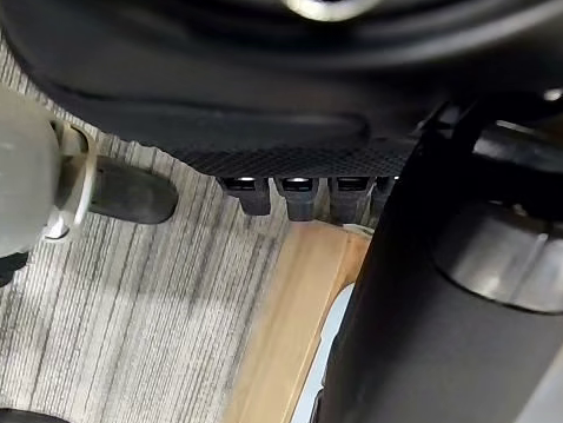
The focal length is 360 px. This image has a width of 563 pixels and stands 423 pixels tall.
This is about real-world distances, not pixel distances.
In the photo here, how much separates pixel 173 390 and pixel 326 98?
0.562m

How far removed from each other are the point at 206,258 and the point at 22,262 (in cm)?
31.2

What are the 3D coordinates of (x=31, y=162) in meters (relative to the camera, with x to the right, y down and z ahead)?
(-0.111, -0.021, 0.178)

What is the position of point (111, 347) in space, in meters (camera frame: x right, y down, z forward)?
(-0.228, 0.185, 0.500)

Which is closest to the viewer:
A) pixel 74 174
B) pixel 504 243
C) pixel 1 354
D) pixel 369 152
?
pixel 504 243

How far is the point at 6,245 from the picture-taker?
0.168m

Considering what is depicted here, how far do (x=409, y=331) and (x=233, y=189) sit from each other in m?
0.096

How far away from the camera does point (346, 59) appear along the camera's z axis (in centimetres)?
5.0

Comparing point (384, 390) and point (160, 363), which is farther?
point (160, 363)

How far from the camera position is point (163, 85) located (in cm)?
5.7

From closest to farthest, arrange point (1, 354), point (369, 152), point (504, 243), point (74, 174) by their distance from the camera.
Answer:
point (504, 243) < point (369, 152) < point (74, 174) < point (1, 354)

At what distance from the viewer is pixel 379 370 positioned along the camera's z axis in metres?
0.068

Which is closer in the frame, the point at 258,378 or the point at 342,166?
the point at 342,166

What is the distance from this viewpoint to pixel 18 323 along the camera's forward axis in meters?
0.475

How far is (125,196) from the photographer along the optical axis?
1.529 feet

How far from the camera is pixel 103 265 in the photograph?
488mm

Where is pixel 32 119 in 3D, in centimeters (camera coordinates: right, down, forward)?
(-11.5, -4.2, 18.9)

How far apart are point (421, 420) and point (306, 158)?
2.49 inches

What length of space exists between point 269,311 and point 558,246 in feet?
1.631

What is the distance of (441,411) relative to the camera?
6.3cm

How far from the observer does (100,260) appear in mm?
487

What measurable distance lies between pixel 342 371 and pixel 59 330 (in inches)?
20.43

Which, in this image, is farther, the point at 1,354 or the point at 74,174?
the point at 1,354
